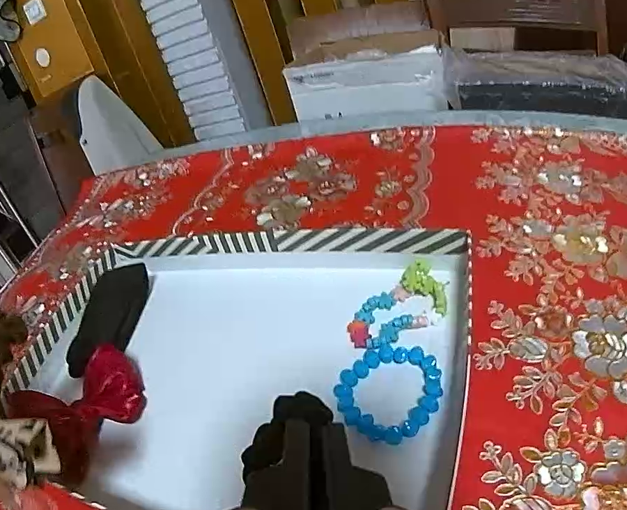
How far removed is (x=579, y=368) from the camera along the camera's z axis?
8.32 inches

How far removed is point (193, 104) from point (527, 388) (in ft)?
4.02

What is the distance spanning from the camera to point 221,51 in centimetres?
109.0

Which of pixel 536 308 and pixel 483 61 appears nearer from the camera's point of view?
pixel 536 308

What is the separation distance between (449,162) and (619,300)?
0.24 metres

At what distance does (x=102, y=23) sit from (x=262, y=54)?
1.621 feet

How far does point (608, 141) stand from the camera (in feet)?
1.32

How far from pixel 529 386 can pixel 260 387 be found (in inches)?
6.45

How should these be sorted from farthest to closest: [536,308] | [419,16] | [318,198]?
1. [419,16]
2. [318,198]
3. [536,308]

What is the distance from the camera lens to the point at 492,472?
0.591ft

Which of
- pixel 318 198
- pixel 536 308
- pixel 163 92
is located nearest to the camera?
pixel 536 308

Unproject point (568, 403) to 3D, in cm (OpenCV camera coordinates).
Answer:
(14.3, 7.7, 19.7)

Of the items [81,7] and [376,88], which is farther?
[81,7]

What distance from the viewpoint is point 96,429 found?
0.26 meters

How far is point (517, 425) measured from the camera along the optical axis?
0.20m

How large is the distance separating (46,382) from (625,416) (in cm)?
42.7

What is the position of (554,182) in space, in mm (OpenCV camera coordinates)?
(231, -78, 364)

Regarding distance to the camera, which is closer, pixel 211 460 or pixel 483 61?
pixel 211 460

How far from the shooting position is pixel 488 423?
0.20 m

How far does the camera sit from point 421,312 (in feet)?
0.89

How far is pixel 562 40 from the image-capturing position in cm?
78.4

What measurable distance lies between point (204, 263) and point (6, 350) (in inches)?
8.05

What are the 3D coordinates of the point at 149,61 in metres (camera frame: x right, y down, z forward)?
(-0.474, -0.591, 1.111)
